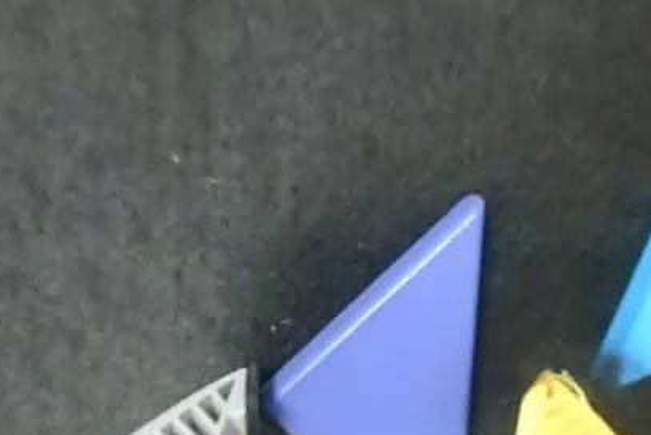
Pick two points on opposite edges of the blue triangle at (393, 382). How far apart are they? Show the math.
Actual size ~ 3.1 cm
Edges: (277, 374), (471, 388)
Size in pixels = sqrt((471 - 277)**2 + (388 - 374)**2) = 195 px
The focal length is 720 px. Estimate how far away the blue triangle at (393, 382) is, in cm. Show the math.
Depth = focal length * actual size / size in pixels = 720 * 3.1 / 195 = 11.4 cm
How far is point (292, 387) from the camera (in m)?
0.12
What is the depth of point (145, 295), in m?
0.12
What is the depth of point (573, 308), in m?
0.12
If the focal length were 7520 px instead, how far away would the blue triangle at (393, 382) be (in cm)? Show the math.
Depth = focal length * actual size / size in pixels = 7520 * 3.1 / 195 = 119.5 cm
